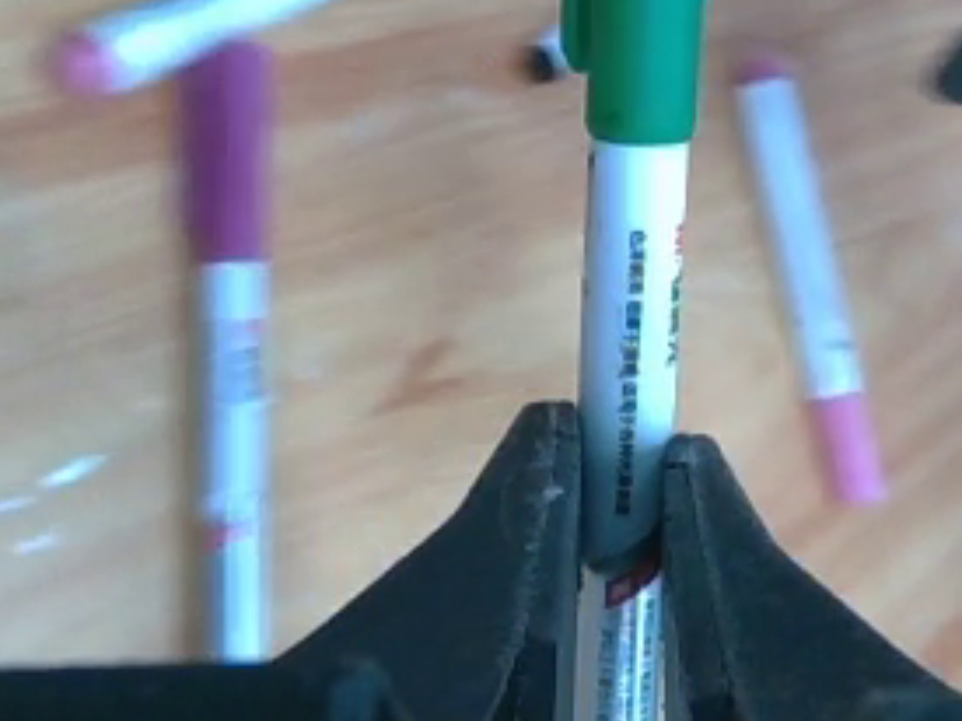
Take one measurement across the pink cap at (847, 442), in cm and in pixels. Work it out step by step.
Real size ≈ 2.9 cm
Opposite edges: (838, 398), (861, 501)
Size in the image = √((861 - 838)² + (501 - 398)²) = 106 px
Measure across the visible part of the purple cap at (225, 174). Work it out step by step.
Real size ≈ 4.0 cm
Opposite edges: (225, 47), (225, 260)
Size in the image = 260 - 47 = 213 px
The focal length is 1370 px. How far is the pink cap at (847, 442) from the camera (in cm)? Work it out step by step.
Distance = focal length × real size / size in the image = 1370 × 2.9 / 106 = 37.5 cm
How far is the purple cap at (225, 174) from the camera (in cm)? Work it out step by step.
Distance = focal length × real size / size in the image = 1370 × 4.0 / 213 = 25.7 cm
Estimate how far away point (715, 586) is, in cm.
9.8
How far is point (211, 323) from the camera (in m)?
0.25
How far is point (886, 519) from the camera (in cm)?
39.0
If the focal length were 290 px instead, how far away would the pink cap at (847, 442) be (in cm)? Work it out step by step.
Distance = focal length × real size / size in the image = 290 × 2.9 / 106 = 7.9 cm
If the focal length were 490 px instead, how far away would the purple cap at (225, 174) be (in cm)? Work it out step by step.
Distance = focal length × real size / size in the image = 490 × 4.0 / 213 = 9.2 cm
